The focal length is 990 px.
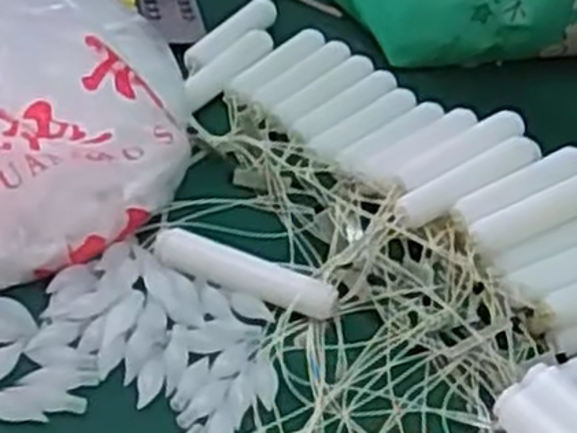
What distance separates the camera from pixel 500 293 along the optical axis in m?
0.464

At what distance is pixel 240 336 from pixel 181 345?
1.07 inches

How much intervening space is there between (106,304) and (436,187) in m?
0.171

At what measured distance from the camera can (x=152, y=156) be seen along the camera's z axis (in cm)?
50.2

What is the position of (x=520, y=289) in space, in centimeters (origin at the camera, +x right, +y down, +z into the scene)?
(11.1, 3.5, 46.6)

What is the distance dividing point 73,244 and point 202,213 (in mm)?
84

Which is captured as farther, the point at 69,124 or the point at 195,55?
the point at 195,55

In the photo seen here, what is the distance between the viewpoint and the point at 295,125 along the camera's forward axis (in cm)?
58.1

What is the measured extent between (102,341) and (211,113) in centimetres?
20.1

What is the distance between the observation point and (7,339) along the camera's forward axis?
1.451 ft

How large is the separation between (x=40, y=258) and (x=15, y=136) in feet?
0.193

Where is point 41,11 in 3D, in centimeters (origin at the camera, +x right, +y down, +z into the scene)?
(-11.6, -9.6, 47.5)

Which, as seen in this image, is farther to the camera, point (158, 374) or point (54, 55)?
point (54, 55)

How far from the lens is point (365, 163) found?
0.536 m

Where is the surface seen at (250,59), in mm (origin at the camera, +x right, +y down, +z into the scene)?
(-24, -99, 629)

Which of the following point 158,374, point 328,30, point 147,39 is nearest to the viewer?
point 158,374

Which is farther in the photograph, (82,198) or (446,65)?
(446,65)

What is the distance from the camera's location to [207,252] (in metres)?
0.484

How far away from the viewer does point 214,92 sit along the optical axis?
605 millimetres

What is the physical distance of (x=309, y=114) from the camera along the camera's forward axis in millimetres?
587

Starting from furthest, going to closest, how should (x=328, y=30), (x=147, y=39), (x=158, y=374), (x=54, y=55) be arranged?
(x=328, y=30), (x=147, y=39), (x=54, y=55), (x=158, y=374)

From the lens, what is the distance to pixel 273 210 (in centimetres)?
53.4

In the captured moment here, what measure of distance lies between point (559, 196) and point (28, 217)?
0.859 feet
